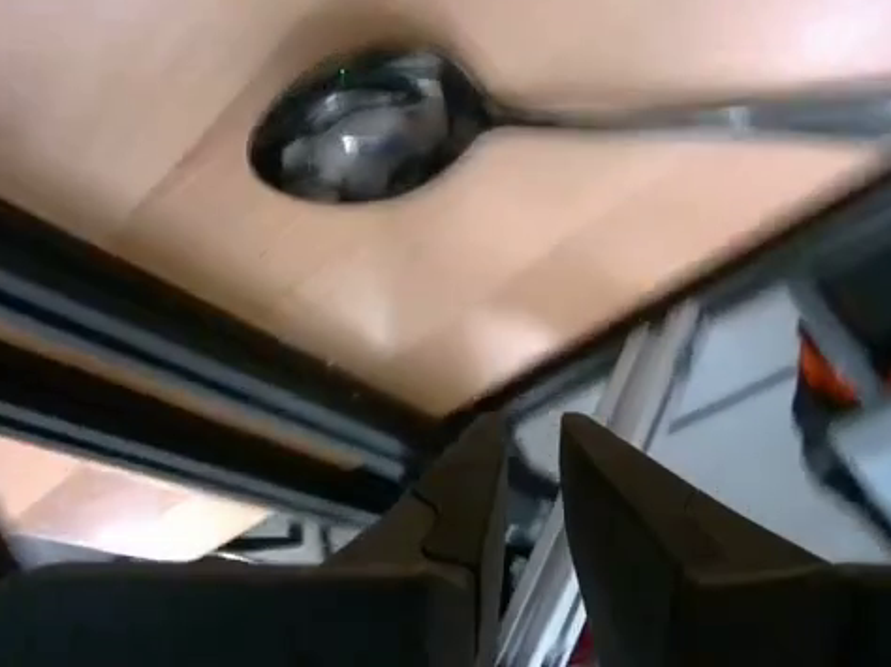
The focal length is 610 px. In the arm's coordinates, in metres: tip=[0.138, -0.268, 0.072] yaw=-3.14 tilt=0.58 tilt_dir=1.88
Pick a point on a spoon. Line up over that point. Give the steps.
Spoon: at (375, 138)
Where the gripper would land: (437, 146)
Gap right in the picture ≈ -0.016 m
Gap up in the picture ≈ 0.004 m
Picture right, in the arm's axes = (cos(yaw), sin(yaw)) = (cos(-3.14), sin(-3.14)) = (-1.000, -0.002)
Picture up, in the arm's axes = (-sin(yaw), cos(yaw)) = (0.002, -1.000)
Move = gap right × picture right + gap up × picture up = -0.016 × (-1.000, -0.002) + 0.004 × (0.002, -1.000) = (0.016, -0.004) m
Target = tip + move = (0.138, -0.268) + (0.016, -0.004) = (0.154, -0.272) m
Distance to move = √(0.016² + (-0.004)²) = 0.016 m
Lined up to begin with (within 0.02 m)? 0.016 < 0.02, so yes
